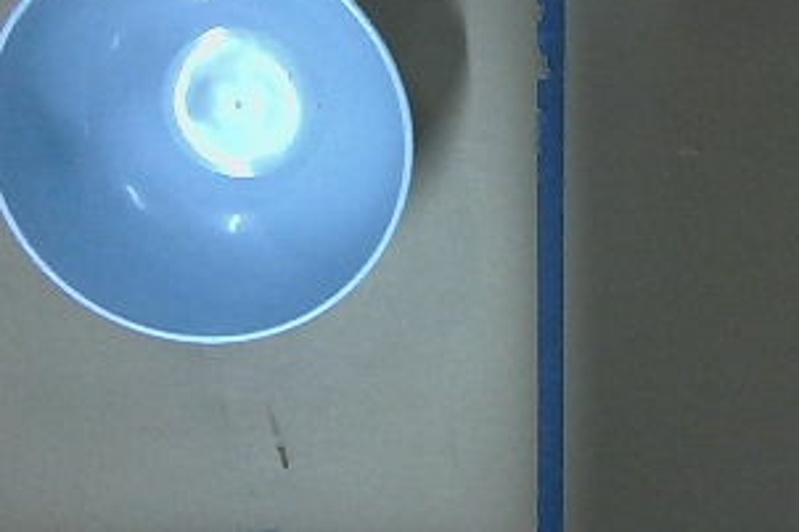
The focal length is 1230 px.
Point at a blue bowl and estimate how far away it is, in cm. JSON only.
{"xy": [199, 141], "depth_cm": 43.9}
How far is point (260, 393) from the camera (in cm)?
46.8
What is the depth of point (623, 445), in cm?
47.4
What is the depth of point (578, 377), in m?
0.47
